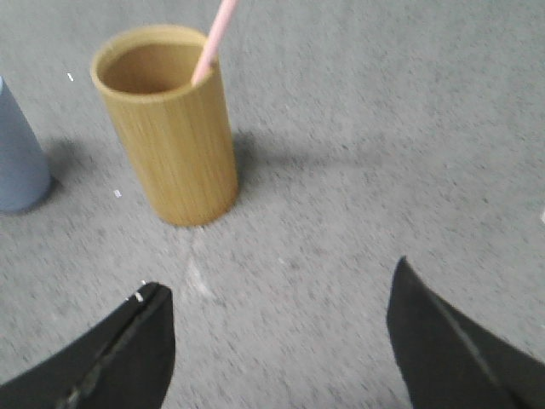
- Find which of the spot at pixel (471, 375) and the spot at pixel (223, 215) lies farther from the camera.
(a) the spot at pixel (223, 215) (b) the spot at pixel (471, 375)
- a
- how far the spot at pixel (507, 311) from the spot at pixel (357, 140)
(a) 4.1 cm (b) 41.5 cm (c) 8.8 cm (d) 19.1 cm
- d
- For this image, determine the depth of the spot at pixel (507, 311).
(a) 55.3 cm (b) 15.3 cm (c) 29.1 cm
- c
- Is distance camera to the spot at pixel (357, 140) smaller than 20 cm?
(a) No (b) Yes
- a
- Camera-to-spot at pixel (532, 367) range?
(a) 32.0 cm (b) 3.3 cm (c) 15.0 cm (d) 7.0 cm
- d
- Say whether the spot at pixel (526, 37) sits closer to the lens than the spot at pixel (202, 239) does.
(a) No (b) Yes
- a
